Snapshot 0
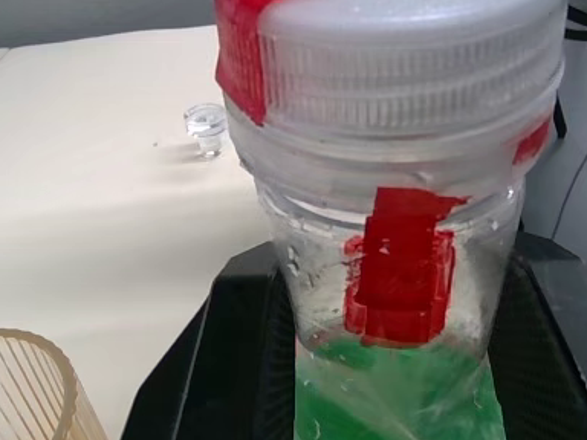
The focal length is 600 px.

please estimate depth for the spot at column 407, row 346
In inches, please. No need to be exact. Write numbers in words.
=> three inches
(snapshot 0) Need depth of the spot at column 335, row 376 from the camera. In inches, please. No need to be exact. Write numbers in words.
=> three inches
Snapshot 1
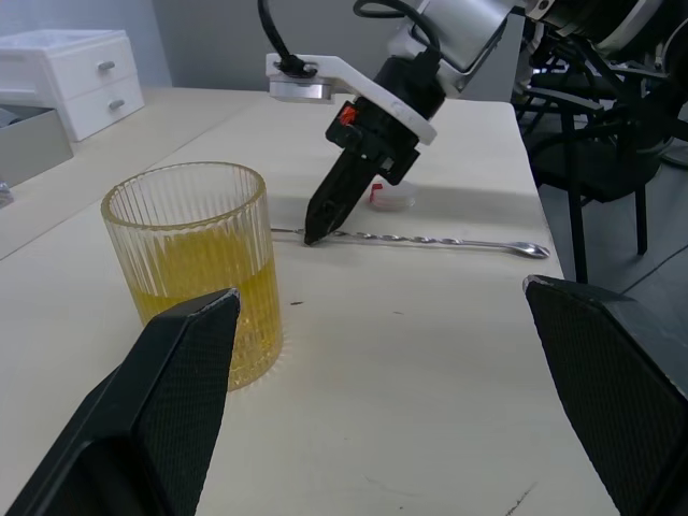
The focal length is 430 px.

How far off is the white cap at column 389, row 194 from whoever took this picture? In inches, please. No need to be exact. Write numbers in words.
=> fourteen inches
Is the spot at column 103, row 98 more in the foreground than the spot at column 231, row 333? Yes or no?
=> no
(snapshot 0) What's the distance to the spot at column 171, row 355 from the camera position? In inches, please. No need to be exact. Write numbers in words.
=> three inches
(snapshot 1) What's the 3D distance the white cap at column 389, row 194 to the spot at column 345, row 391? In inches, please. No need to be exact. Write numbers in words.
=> eight inches
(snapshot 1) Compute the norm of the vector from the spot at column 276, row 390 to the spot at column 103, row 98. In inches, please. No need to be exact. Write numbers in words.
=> twenty inches
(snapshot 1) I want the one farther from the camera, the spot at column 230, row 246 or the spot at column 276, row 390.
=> the spot at column 276, row 390
